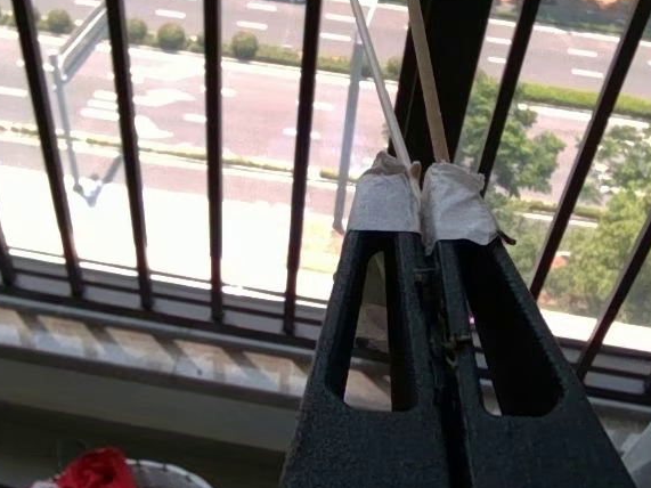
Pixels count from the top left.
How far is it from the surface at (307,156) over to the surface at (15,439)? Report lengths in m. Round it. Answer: Around 0.87 m, point to point.
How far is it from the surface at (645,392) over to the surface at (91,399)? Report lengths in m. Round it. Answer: Around 0.97 m, point to point.
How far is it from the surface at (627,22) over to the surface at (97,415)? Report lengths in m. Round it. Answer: Around 1.13 m, point to point.
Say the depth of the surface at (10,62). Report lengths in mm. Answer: It's 1041 mm away.
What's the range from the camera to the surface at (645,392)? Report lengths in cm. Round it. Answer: That's 123 cm.
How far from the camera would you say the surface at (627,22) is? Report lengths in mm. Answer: I'd estimate 839 mm.
